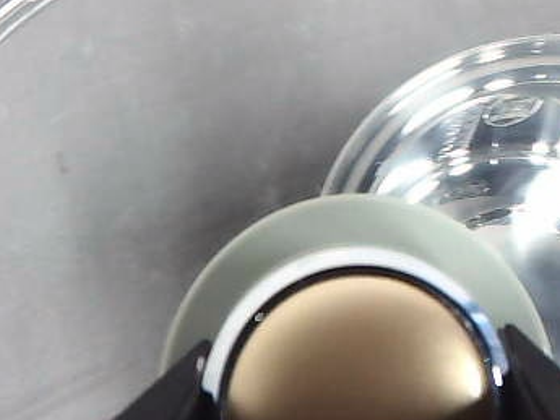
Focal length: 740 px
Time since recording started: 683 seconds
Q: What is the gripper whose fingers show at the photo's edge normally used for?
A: It is used for grasping and holding objects.
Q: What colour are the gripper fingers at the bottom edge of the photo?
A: Black
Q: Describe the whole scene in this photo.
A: A round object with a shiny golden-brown centre and a wide pale green outer ring sits between two gripper fingers at the bottom. A shiny, reflective round dish is partly visible on the right, and part of another curved rim shows in the top left corner. Everything is on a plain grey surface.
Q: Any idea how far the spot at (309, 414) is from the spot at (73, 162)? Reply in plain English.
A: Looks like 403 mm.
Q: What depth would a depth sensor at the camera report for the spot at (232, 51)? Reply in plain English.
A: Close to 507 mm.
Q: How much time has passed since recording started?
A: 683 seconds
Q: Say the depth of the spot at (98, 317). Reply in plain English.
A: Roughly 442 mm.
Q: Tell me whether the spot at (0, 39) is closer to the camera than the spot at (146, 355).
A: yep
